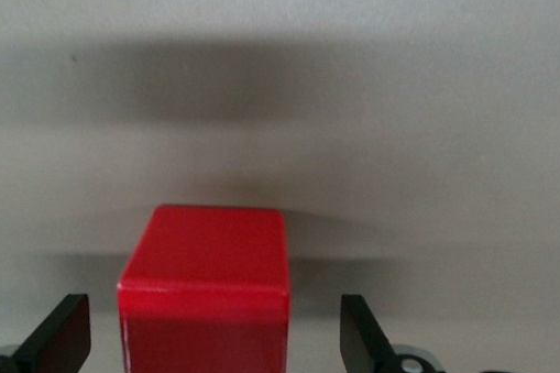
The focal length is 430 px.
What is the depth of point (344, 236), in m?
0.152
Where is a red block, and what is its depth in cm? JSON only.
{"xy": [204, 282], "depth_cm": 11.1}
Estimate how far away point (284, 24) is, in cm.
13.1
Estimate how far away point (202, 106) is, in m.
0.140
